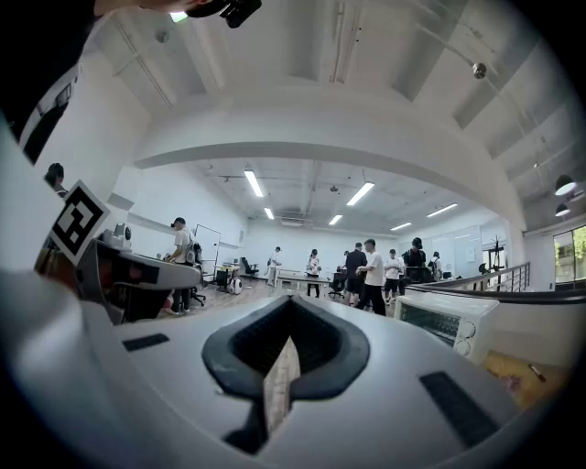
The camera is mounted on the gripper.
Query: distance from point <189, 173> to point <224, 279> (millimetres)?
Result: 3086 millimetres
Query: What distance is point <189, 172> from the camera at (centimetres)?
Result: 268.2 centimetres
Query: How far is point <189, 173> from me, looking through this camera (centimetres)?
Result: 266.2 centimetres
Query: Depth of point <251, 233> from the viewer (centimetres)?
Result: 592.1 centimetres
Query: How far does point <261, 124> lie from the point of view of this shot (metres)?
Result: 1.140 metres
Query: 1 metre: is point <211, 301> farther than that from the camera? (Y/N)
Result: Y
